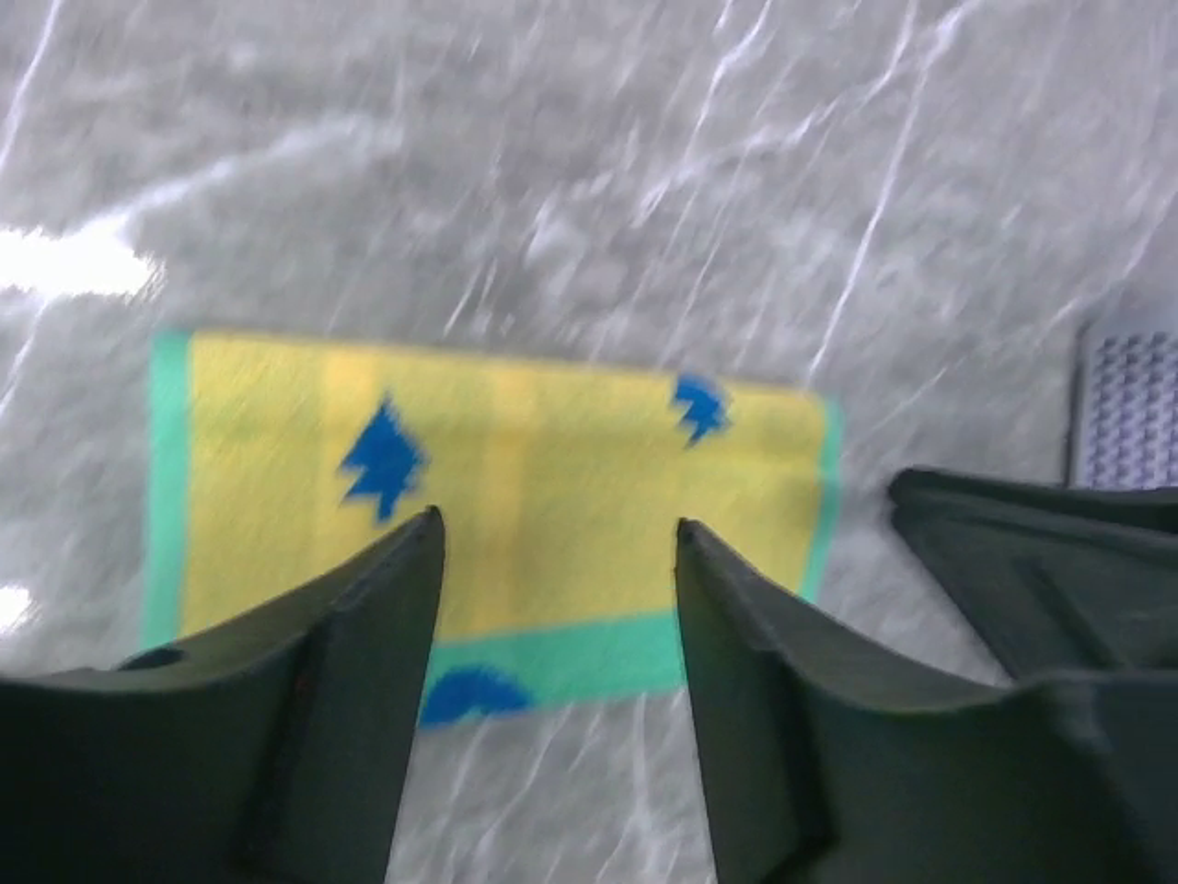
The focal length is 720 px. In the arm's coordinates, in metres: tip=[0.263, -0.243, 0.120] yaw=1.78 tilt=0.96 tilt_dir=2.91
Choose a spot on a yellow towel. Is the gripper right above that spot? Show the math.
Yellow towel: pixel (562, 470)
Where the gripper would land: (413, 487)
Error right in the image ≈ 0.053 m
Error up in the image ≈ 0.004 m
Image right, in the arm's axes = (cos(yaw), sin(yaw)) = (cos(1.78), sin(1.78)) = (-0.208, 0.978)
Image up, in the arm's axes = (-sin(yaw), cos(yaw)) = (-0.978, -0.208)
Move = error right * image right + error up * image up = 0.053 * (-0.208, 0.978) + 0.004 * (-0.978, -0.208) = (-0.015, 0.051) m
New position = tip + move = (0.263, -0.243) + (-0.015, 0.051) = (0.248, -0.192) m
Distance to move = sqrt((-0.015)^2 + 0.051^2) = 0.053 m
Lined up (within 0.02 m)? 0.053 >= 0.02, so no
